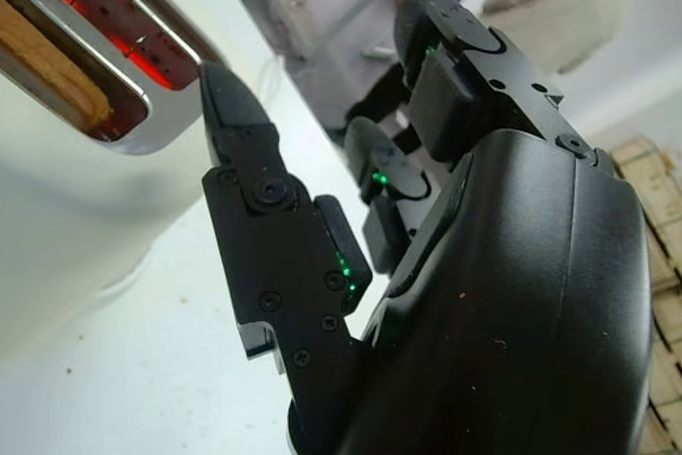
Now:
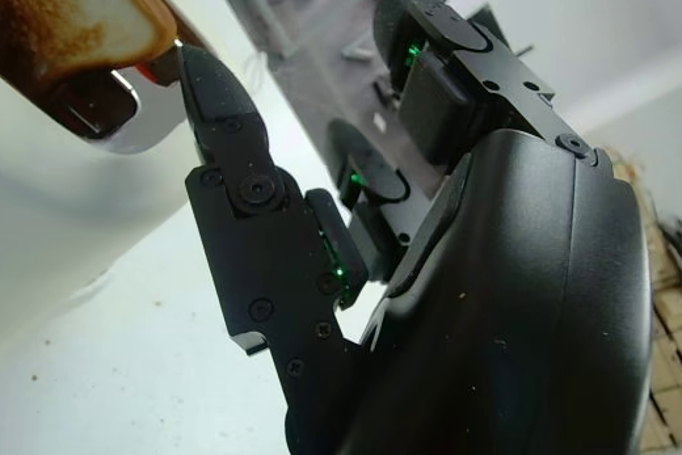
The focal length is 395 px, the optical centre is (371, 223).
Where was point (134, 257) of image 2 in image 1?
[160, 256]
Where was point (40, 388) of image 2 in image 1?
[73, 381]
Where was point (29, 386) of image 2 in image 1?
[63, 379]
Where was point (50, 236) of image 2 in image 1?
[72, 233]
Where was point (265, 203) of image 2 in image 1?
moved
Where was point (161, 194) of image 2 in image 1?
[173, 191]
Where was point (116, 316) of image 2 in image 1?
[144, 313]
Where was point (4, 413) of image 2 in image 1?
[41, 404]
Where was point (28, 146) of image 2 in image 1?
[47, 148]
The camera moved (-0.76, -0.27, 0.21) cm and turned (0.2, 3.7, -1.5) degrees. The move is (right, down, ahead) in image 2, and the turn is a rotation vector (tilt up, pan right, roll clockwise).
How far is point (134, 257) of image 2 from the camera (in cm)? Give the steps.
In image 1: (160, 256)
Lens distortion: small
With the camera's turn undone = (160, 256) rotated by (-0.2, -3.7, 1.5) degrees = (125, 253)
Shift in x = 125 − 134 = -9 px, too small to triangulate
Depth ≈ 27.9 cm
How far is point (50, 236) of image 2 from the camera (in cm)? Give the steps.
In image 1: (72, 233)
Lens distortion: small
With the camera's turn undone = (72, 233) rotated by (-0.2, -3.7, 1.5) degrees = (30, 226)
Shift in x = 30 − 50 = -20 px
Pixels from centre = 30 − 371 = -341 px
Depth = (focal length × move right − pixels from centre × move ahead) / shift = (395 × (-0.76) − (-341) × 0.21) / (-20) = (-300.2 − (-71.61)) / (-20) = -228.59 / (-20) = 11.4 cm
